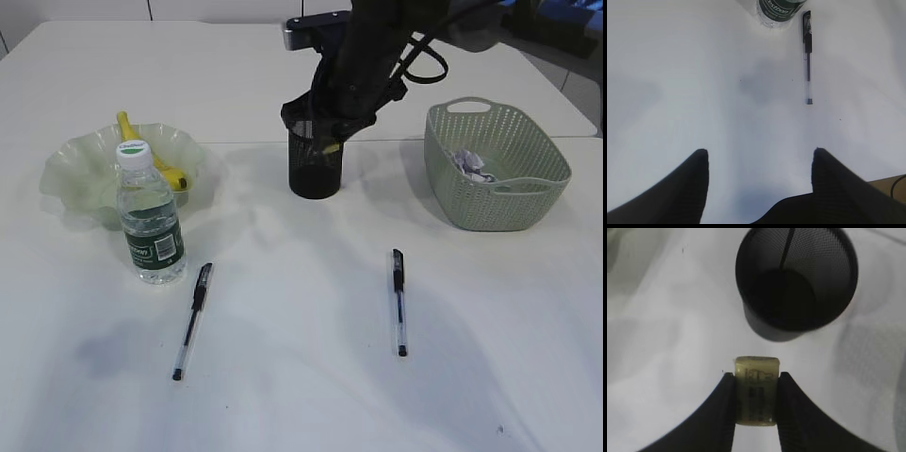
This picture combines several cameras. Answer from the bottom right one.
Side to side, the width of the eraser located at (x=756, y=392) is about 18mm.
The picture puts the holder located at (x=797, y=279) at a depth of 244mm.
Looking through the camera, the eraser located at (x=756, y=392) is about 107mm away.
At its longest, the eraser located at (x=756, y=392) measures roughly 34mm.
